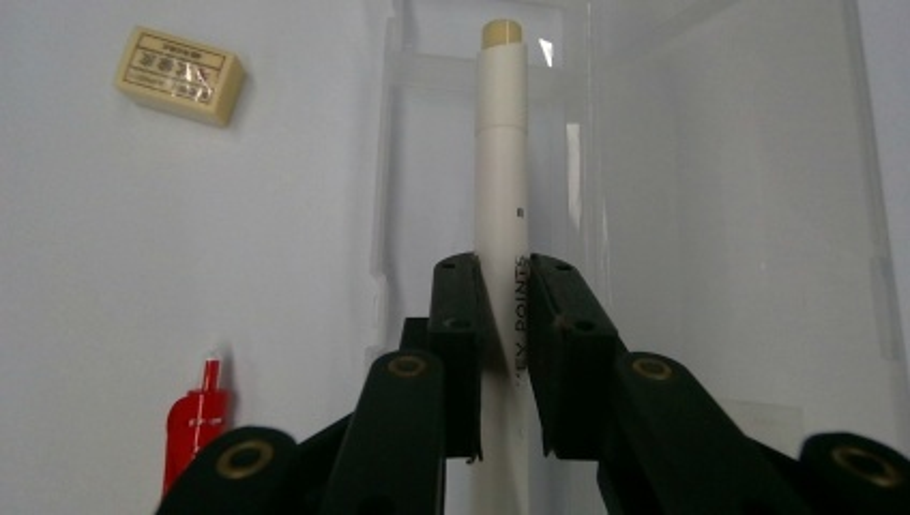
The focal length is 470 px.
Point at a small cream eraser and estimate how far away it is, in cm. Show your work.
Position in the image: (179, 74)
Opposite edges: (169, 113), (190, 40)
Size in the image = √((190 − 169)² + (113 − 40)²) = 76 px
Actual size ≈ 2.4 cm
Depth = focal length × actual size / size in the image = 470 × 2.4 / 76 = 14.8 cm
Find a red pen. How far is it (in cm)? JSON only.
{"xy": [198, 417], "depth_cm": 13.6}
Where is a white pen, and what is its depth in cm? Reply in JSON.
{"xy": [501, 129], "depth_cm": 9.1}
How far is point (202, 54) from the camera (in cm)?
15.1
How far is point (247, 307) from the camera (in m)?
0.152
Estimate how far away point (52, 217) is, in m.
0.149
